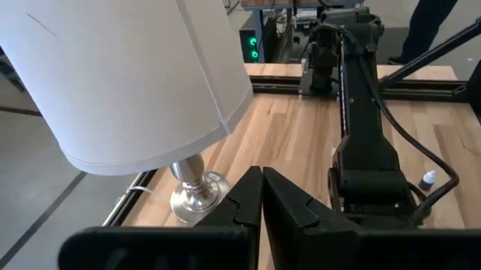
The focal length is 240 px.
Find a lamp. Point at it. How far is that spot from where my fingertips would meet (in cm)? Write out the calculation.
Where the fingertips would meet: at (264, 179), depth ≈ 11.0 cm
Lamp: at (129, 67), depth ≈ 21.2 cm
Forward = object depth − fingertip depth = 21.2 − 11.0 = 10.2 cm
Right of the fingertips ≈ -10.9 cm
Down from the fingertips ≈ -8.1 cm
Total distance = √(forward² + right² + down²) = √(10.2² + (-10.9)² + (-8.1)²) = 17.0 cm
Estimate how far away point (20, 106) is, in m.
3.22
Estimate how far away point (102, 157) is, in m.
0.24
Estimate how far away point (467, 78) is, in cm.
65.1
